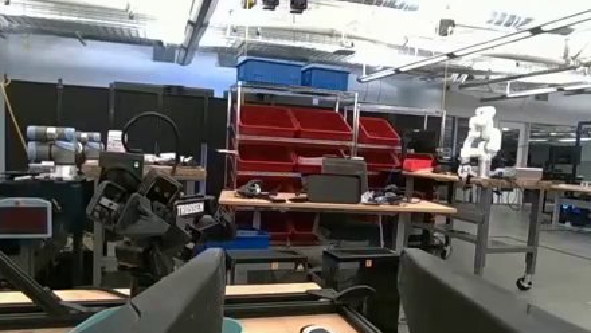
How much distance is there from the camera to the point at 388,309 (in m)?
2.655

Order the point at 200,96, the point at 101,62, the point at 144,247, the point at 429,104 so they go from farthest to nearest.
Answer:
the point at 429,104, the point at 101,62, the point at 200,96, the point at 144,247

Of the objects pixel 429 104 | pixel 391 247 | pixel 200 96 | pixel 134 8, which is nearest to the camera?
pixel 391 247

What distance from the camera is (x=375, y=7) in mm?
5049

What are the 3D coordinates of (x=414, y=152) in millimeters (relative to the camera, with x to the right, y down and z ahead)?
(1275, -146, 4782)

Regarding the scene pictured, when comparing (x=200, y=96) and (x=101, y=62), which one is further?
(x=101, y=62)

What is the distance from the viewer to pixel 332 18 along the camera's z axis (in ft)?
16.872

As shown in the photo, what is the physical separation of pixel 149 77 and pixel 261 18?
151.3 cm

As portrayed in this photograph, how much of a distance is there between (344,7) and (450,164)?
2.188 meters

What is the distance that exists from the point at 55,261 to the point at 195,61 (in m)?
3.346

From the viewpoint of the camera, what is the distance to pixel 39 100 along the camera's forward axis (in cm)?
422.9

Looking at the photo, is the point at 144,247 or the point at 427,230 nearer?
the point at 144,247

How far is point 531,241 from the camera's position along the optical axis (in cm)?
378.2

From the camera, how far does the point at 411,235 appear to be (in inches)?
183.35

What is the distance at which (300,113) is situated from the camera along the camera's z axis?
3.855 m

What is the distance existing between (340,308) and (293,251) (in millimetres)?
1816

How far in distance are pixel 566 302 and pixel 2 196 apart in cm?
401.9

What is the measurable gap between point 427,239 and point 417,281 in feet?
15.772

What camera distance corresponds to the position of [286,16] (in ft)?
16.621

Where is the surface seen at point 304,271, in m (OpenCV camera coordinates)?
(0.050, 0.633, 2.584)

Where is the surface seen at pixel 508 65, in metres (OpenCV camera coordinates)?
(2.652, -1.259, 5.635)

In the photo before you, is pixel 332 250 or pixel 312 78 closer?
pixel 332 250

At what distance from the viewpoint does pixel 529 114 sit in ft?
18.903
